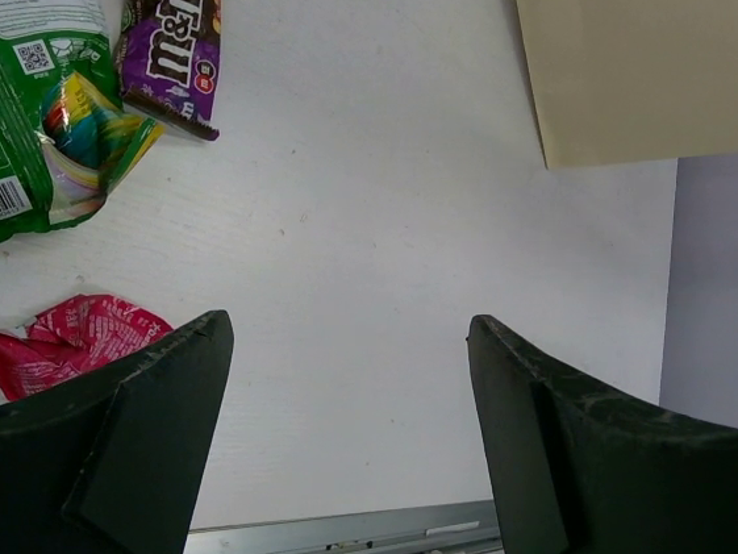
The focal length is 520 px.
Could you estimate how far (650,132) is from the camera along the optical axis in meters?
0.476

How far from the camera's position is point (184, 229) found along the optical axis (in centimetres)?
30.2

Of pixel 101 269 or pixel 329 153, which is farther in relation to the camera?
pixel 329 153

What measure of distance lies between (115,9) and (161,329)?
17.6 centimetres

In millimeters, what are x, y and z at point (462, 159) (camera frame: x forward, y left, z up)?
(462, -84, 105)

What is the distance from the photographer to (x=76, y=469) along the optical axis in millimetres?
74

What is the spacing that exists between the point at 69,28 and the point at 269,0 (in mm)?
149

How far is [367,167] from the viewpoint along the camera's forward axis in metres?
0.391

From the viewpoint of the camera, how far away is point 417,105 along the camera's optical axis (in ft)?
1.396

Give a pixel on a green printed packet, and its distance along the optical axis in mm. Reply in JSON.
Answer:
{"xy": [8, 104], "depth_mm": 215}

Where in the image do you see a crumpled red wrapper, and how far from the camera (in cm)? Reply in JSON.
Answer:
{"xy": [67, 341], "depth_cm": 24.2}

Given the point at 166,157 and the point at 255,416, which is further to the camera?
the point at 255,416

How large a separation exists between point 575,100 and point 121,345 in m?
0.456

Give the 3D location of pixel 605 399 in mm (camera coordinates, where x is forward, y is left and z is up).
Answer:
(85, -39, -20)

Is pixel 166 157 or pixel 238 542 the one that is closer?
pixel 166 157

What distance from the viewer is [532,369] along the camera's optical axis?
10.0 centimetres

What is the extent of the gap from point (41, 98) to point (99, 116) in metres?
0.028

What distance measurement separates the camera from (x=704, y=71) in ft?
1.426

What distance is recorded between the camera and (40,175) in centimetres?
22.7
